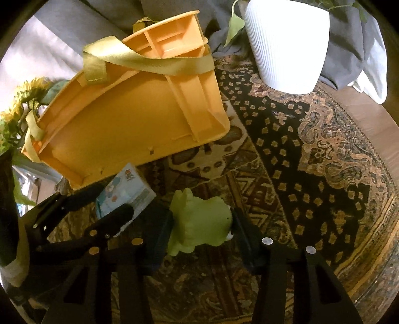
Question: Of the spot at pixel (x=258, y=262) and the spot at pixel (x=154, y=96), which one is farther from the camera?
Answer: The spot at pixel (x=154, y=96)

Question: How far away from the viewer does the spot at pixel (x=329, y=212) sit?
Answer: 10.6 centimetres

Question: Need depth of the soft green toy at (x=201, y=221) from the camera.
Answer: 10.5 centimetres

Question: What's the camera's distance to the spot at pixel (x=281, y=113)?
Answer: 17.9 centimetres

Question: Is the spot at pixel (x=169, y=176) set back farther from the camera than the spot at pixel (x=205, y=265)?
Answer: Yes

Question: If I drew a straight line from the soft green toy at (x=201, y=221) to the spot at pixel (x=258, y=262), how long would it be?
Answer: 5.0 centimetres

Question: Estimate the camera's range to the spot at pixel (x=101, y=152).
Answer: 17.2 centimetres

